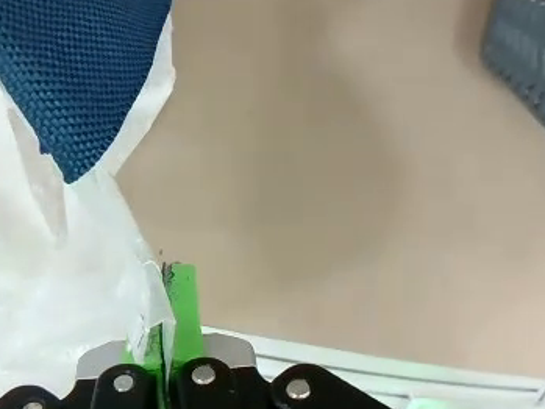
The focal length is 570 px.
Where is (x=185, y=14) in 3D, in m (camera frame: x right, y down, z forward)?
(-0.048, -0.108, 0.306)

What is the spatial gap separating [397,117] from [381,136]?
0.015 meters

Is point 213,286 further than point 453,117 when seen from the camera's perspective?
Yes

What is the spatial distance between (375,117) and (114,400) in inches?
10.55

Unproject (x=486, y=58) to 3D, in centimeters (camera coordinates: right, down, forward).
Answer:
(12.5, -8.2, 30.4)

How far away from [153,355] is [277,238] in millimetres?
257

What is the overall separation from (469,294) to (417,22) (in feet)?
0.655

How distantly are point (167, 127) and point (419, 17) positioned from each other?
163 millimetres

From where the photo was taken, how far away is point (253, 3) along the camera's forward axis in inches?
11.95

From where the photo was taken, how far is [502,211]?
0.366 metres

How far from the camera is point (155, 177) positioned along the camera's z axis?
1.152 ft

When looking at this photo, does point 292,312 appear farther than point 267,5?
Yes

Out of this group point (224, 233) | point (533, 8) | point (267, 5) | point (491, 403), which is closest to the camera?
point (533, 8)

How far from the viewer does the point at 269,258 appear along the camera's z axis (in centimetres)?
37.9

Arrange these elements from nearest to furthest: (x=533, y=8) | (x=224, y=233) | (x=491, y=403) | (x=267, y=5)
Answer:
(x=533, y=8) < (x=267, y=5) < (x=224, y=233) < (x=491, y=403)

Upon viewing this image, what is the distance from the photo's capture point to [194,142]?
341 millimetres

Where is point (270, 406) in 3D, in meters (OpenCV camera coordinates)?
(0.000, 0.038, 0.102)

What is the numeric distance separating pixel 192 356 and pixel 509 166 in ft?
0.973

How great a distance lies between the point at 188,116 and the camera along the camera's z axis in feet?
1.094

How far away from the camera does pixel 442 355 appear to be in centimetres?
42.3

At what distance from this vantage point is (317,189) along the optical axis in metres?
0.356

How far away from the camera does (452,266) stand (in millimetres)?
384

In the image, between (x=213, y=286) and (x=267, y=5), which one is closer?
(x=267, y=5)
